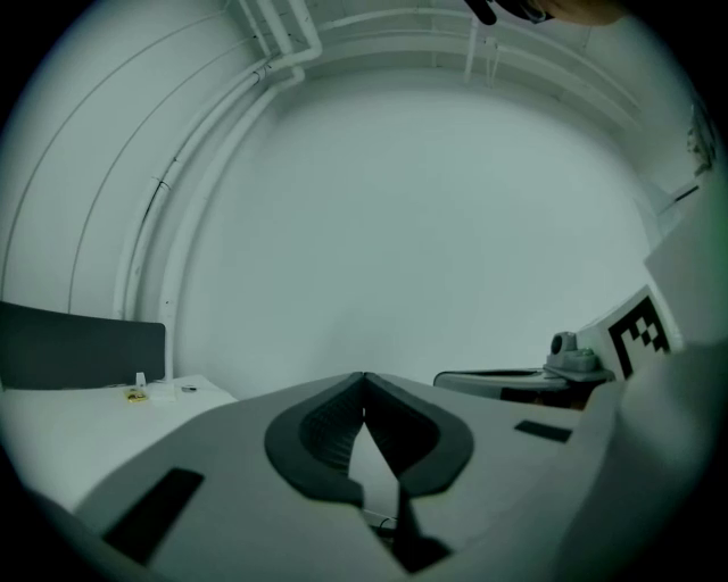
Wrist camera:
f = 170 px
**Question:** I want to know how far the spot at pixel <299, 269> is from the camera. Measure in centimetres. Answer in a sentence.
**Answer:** The distance from the camera to the spot at pixel <299, 269> is 67.0 cm.

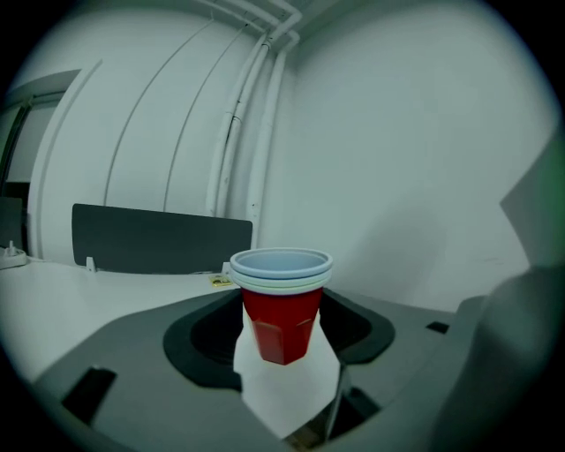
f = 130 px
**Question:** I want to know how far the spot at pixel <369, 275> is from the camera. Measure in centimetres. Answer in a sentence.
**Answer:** The distance from the camera to the spot at pixel <369, 275> is 44.5 cm.

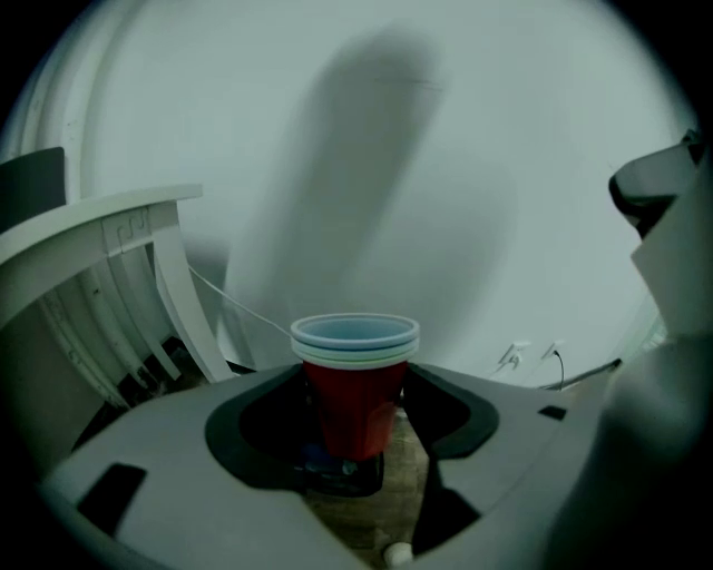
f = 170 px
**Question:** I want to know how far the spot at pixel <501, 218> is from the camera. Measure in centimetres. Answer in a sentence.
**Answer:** The distance from the camera to the spot at pixel <501, 218> is 26.6 cm.

